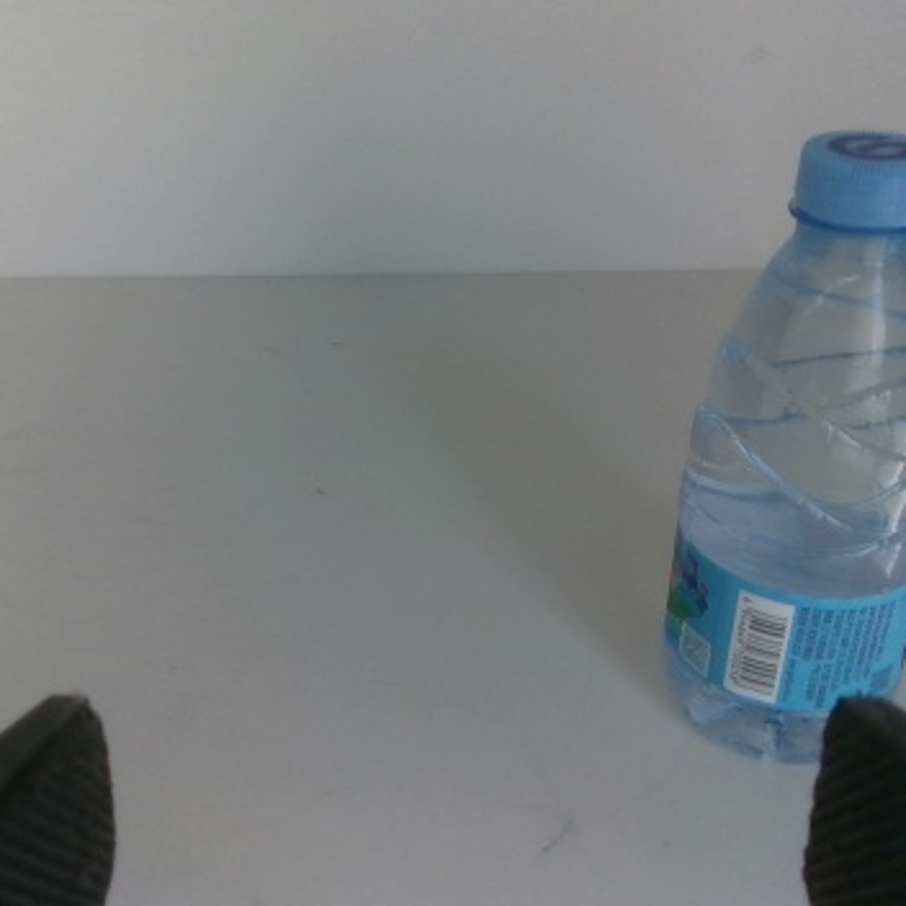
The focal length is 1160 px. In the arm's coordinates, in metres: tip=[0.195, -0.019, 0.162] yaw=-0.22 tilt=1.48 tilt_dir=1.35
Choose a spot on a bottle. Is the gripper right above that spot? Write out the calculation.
Bottle: pixel (814, 485)
Spot straight below the gripper: below the picture
Gap right in the picture ≈ 0.089 m
Gap up in the picture ≈ 0.152 m
Picture right, in the arm's axes = (cos(yaw), sin(yaw)) = (cos(-0.22), sin(-0.22)) = (0.976, -0.218)
Picture up, in the arm's axes = (-sin(yaw), cos(yaw)) = (0.218, 0.976)
Move = gap right × picture right + gap up × picture up = 0.089 × (0.976, -0.218) + 0.152 × (0.218, 0.976) = (0.120, 0.129) m
Goal = tip + move = (0.195, -0.019) + (0.120, 0.129) = (0.315, 0.110) m
Length of the move = √(0.120² + 0.129²) = 0.176 m
Lined up (within 0.02 m)? 0.176 ≥ 0.02, so no
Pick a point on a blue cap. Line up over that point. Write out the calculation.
Blue cap: pixel (873, 171)
Spot straight below the gripper: below the picture
Gap right in the picture ≈ 0.093 m
Gap up in the picture ≈ 0.155 m
Picture right, in the arm's axes = (cos(yaw), sin(yaw)) = (cos(-0.22), sin(-0.22)) = (0.976, -0.218)
Picture up, in the arm's axes = (-sin(yaw), cos(yaw)) = (0.218, 0.976)
Move = gap right × picture right + gap up × picture up = 0.093 × (0.976, -0.218) + 0.155 × (0.218, 0.976) = (0.125, 0.131) m
Goal = tip + move = (0.195, -0.019) + (0.125, 0.131) = (0.320, 0.112) m
Length of the move = √(0.125² + 0.131²) = 0.181 m
Lined up to begin with (within 0.02 m)? 0.181 ≥ 0.02, so no
